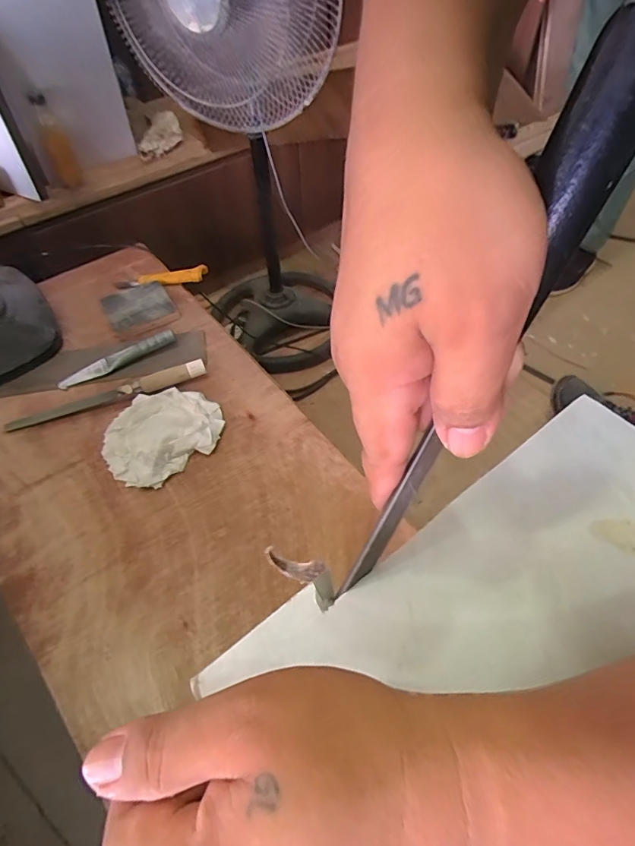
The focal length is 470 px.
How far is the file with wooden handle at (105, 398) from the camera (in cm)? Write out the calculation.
Endpoints: (6, 432), (205, 366)
Actual size ≈ 33.7 cm
Size in the image = √((205 − 6)² + (432 − 366)²) = 210 px
Depth = focal length × actual size / size in the image = 470 × 33.7 / 210 = 75.4 cm
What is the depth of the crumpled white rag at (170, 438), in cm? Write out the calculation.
Endpoints: (103, 434), (222, 434)
Actual size ≈ 18.0 cm
Size in the image = 222 − 103 = 119 px
Depth = focal length × actual size / size in the image = 470 × 18.0 / 119 = 71.1 cm
